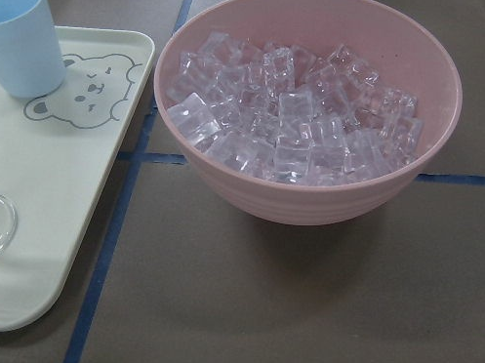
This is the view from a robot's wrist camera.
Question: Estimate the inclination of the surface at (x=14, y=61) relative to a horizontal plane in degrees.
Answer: 85

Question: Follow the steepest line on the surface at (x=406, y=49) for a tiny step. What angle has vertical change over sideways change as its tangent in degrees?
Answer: 73

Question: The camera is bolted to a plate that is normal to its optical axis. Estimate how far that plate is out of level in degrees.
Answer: 38

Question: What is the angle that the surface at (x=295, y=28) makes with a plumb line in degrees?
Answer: 19

